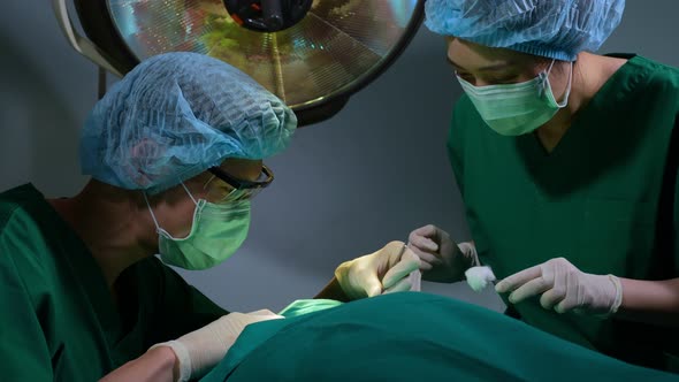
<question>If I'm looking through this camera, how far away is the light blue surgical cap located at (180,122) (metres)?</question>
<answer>Approximately 1.709 m.</answer>
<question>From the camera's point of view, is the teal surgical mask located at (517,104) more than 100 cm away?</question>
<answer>yep</answer>
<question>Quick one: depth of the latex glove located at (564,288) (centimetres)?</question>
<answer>About 168.4 cm.</answer>
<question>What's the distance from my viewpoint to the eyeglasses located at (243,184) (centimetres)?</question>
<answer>178.4 cm from the camera.</answer>
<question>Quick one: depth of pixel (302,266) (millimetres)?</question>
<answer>I'd estimate 2369 mm.</answer>
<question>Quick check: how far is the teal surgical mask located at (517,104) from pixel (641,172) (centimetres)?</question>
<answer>Roughly 19.7 cm.</answer>
